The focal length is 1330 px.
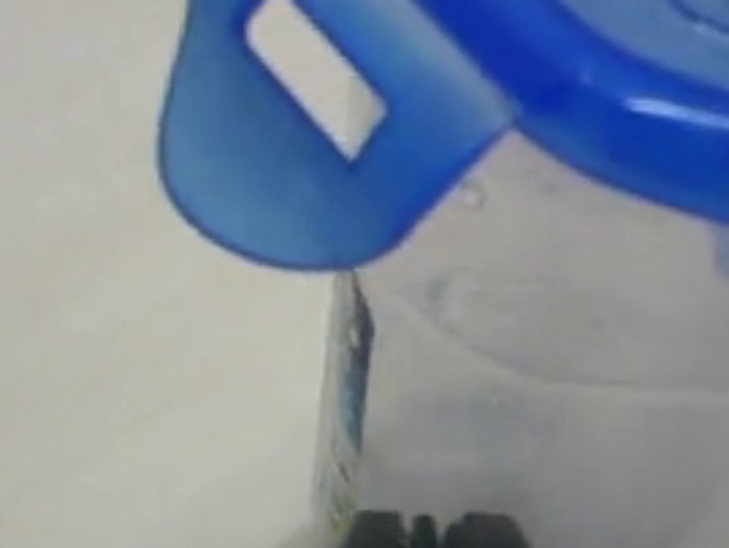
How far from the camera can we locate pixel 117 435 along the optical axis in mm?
285

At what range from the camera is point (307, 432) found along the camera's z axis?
0.950 ft

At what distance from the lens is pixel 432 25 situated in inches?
4.63

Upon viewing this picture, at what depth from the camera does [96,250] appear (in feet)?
1.042

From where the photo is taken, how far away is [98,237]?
0.320 metres

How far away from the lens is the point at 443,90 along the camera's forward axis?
0.384ft

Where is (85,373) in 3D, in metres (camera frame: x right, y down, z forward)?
(-0.061, 0.022, 0.295)

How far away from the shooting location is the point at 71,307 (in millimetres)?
306

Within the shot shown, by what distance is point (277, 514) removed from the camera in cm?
27.6

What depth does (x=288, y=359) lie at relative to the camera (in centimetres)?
30.1
